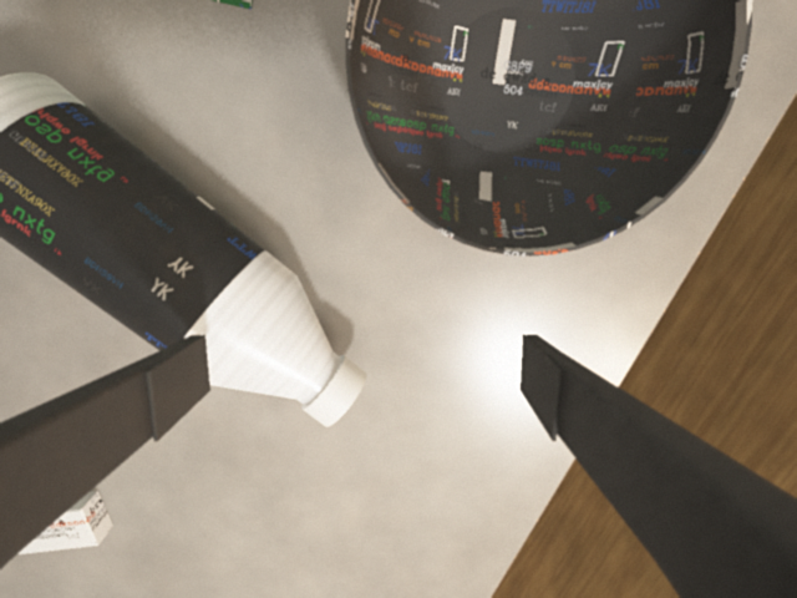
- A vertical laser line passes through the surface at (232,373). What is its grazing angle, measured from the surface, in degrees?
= 60
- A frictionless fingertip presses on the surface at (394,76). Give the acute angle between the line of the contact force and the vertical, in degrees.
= 49
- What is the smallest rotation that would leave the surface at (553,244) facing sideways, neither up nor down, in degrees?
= 5
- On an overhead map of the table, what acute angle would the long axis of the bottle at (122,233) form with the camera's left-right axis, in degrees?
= 41
